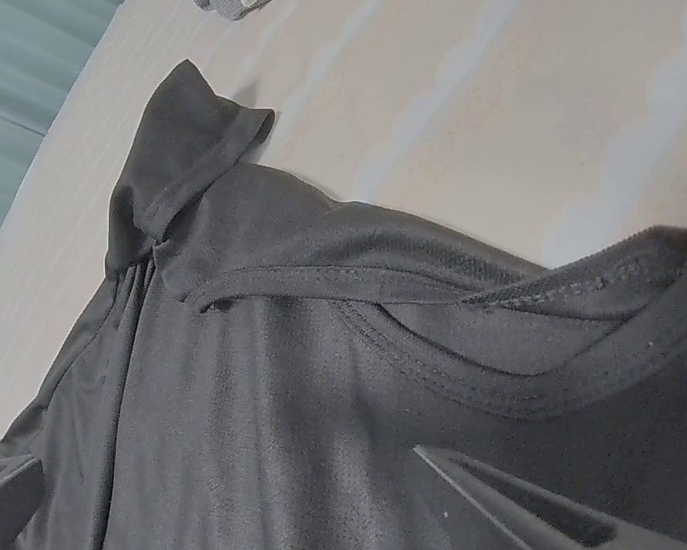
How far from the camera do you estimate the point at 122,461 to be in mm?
197

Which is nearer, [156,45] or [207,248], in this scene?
[207,248]

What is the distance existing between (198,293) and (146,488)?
0.109 m

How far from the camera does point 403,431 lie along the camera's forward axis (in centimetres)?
12.1

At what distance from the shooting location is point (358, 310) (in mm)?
144

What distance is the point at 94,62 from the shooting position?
0.784 m

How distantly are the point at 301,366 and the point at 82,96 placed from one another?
899 mm

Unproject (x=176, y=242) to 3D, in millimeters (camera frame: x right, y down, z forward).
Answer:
(-87, -17, 197)

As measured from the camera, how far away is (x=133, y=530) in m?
0.171

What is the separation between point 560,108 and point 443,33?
0.214ft

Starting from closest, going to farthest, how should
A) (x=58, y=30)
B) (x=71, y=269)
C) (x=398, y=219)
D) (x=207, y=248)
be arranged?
(x=398, y=219) < (x=207, y=248) < (x=71, y=269) < (x=58, y=30)

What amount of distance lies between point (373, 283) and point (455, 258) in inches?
1.20

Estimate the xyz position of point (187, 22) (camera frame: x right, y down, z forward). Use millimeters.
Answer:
(-154, -278, 365)

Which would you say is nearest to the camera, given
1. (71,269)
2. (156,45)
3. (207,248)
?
(207,248)

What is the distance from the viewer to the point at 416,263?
130mm

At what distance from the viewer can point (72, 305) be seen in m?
0.320

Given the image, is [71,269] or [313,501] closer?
[313,501]

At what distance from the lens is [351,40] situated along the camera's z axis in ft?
0.630

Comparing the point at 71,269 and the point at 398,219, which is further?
the point at 71,269

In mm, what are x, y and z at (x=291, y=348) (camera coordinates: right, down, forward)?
(-19, 29, 156)

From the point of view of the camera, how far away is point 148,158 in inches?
7.36

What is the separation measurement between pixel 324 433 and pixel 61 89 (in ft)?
5.288

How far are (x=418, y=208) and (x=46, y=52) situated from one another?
1562 mm
